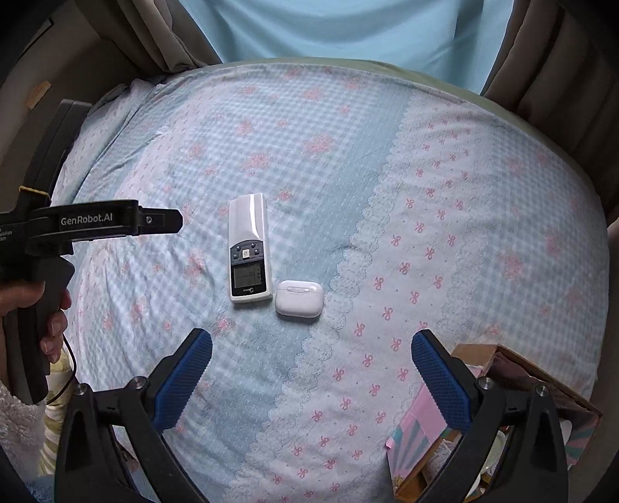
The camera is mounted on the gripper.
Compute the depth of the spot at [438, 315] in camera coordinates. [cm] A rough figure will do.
25 cm
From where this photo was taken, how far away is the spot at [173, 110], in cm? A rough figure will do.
50 cm
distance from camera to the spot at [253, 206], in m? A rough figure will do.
0.32 m
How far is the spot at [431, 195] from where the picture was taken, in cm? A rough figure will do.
30 cm
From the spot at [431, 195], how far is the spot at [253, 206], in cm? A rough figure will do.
25 cm
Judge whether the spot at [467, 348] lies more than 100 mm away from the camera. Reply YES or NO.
YES
